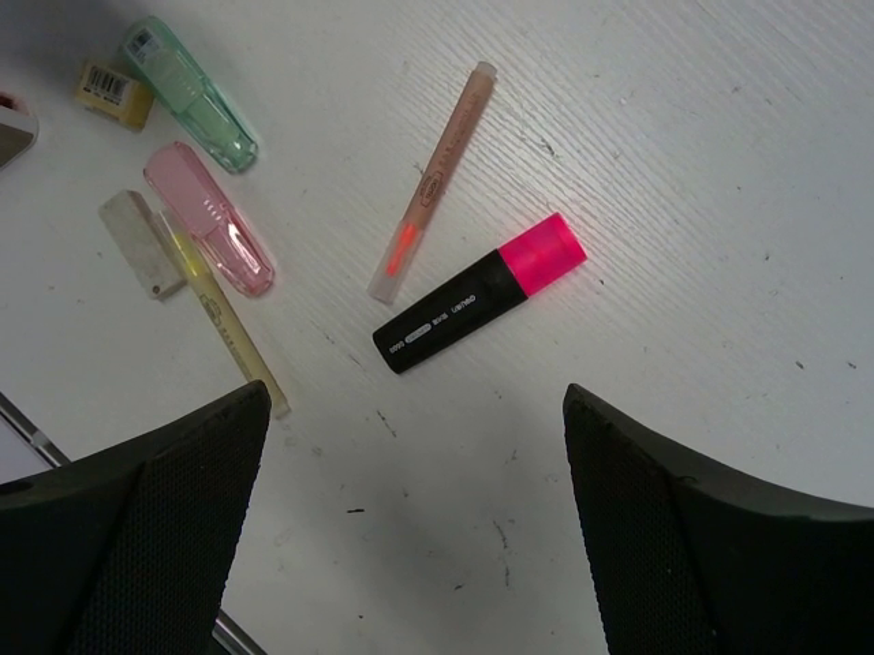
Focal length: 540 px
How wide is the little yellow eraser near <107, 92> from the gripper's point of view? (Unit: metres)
Roughly 0.021 metres

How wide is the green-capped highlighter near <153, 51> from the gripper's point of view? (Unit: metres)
Roughly 0.025 metres

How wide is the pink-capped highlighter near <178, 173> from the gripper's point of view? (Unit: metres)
Roughly 0.026 metres

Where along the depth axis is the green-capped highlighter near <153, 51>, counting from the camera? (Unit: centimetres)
Roughly 25.6 centimetres

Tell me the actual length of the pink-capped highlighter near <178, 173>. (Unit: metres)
Roughly 0.087 metres

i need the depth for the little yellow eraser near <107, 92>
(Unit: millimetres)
Roughly 261 millimetres

